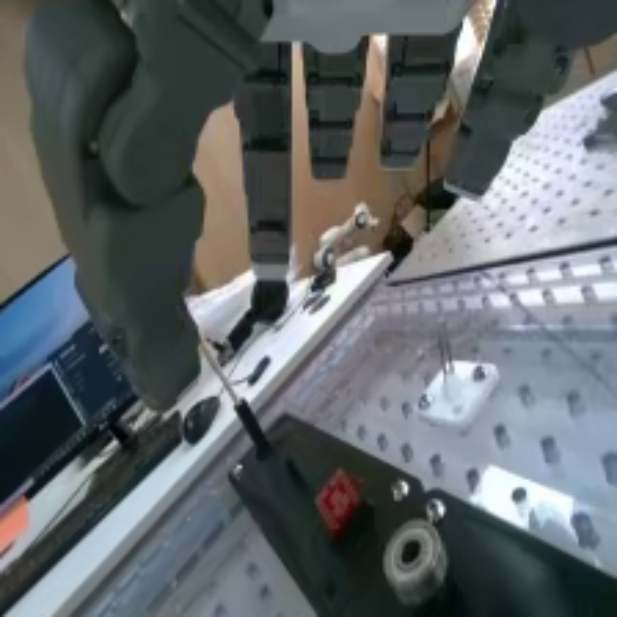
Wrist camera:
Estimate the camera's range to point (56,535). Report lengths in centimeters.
78.3 centimetres.
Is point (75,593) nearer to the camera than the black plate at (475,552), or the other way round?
The black plate at (475,552).
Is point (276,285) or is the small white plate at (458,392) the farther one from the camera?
Point (276,285).
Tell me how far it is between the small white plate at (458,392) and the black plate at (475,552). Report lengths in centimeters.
8.9 centimetres.
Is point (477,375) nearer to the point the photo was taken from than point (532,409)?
No.
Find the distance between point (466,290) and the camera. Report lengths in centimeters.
33.0 centimetres.
